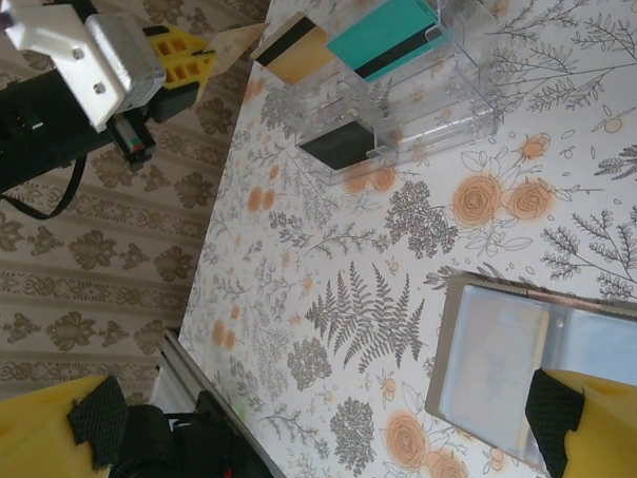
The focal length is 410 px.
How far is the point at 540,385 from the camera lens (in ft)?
0.293

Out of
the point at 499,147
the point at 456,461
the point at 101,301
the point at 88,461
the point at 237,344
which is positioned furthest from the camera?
the point at 101,301

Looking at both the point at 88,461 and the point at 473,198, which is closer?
the point at 88,461

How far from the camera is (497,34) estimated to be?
327mm

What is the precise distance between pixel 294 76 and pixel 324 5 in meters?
0.213

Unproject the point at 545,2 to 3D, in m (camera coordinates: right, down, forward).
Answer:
(0.169, -0.176, 0.299)

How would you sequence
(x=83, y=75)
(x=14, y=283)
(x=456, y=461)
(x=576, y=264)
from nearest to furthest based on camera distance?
(x=83, y=75) < (x=576, y=264) < (x=456, y=461) < (x=14, y=283)

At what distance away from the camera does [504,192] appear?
29.6cm

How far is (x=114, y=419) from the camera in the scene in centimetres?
9.0

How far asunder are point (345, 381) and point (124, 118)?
28.5 centimetres

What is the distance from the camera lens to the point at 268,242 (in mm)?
548

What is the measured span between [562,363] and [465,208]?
0.428ft

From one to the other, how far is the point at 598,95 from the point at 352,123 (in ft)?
0.606

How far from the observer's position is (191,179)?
75.5cm

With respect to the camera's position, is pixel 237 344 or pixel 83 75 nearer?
pixel 83 75

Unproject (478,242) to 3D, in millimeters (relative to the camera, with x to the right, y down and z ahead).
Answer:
(119, 2, 306)

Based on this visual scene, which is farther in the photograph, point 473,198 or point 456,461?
point 473,198

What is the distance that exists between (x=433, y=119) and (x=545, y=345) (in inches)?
8.23

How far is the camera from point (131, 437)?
1.428ft

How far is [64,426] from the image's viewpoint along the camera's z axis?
73 millimetres

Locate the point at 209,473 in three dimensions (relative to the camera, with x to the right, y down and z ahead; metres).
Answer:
(-0.127, 0.273, 0.479)

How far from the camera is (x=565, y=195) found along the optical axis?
0.262 metres

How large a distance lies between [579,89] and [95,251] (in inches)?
27.31
